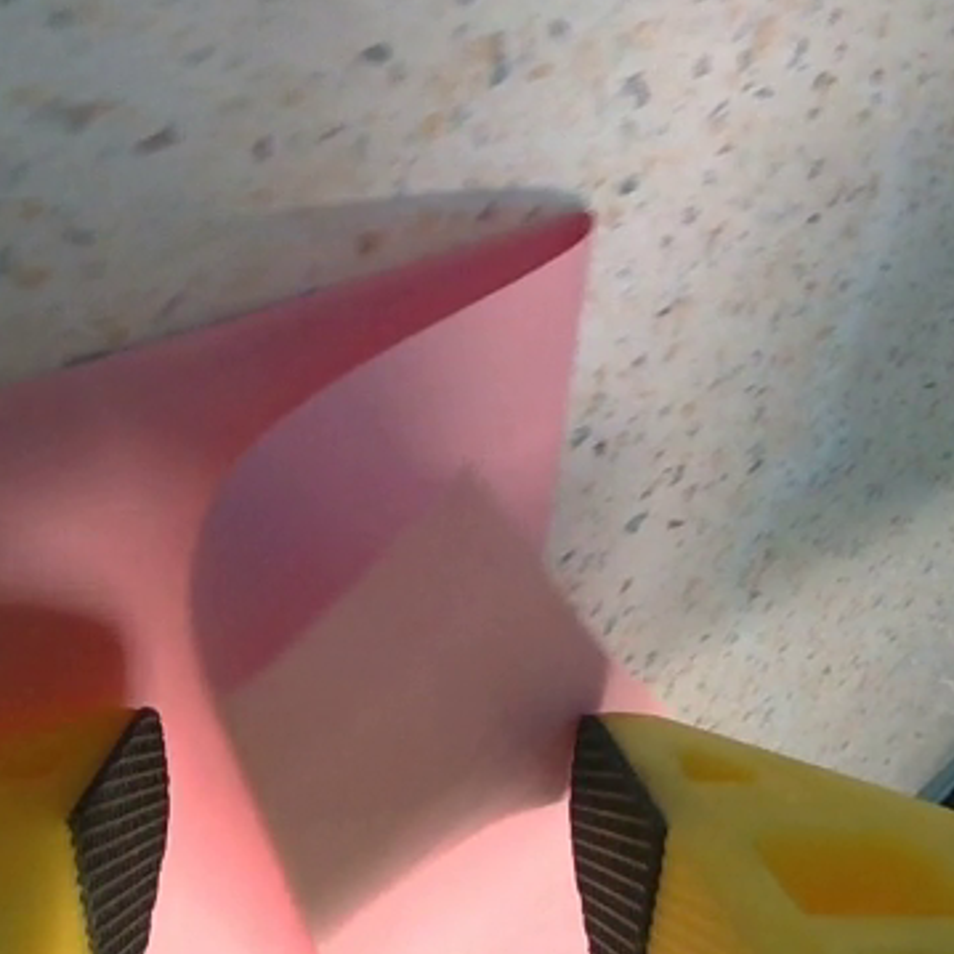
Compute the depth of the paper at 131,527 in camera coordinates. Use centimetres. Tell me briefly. The paper at 131,527 sits about 9cm away.
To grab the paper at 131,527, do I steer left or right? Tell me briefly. From what I can see, left.
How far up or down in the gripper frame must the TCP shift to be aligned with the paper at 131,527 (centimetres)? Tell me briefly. Nudge it 2cm up.
